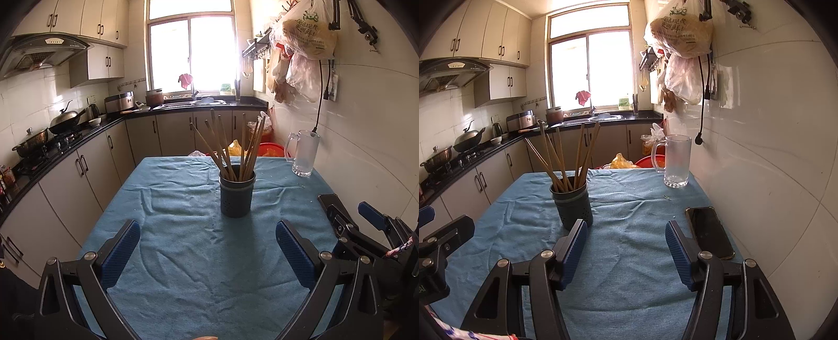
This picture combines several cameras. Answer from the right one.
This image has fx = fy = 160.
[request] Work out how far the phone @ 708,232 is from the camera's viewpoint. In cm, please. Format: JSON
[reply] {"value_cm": 30.1}
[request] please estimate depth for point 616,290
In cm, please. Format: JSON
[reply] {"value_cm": 21.5}
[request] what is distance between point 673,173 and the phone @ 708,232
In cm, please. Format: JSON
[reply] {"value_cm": 22.2}
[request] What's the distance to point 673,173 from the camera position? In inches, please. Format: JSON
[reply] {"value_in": 18.8}
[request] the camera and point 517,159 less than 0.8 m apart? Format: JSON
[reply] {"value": false}
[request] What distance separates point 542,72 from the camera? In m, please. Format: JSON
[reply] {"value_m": 1.556}
